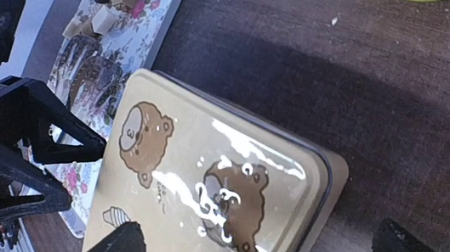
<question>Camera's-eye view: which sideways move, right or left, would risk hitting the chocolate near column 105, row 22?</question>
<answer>left</answer>
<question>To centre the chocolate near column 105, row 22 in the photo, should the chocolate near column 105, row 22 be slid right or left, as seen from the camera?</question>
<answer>right</answer>
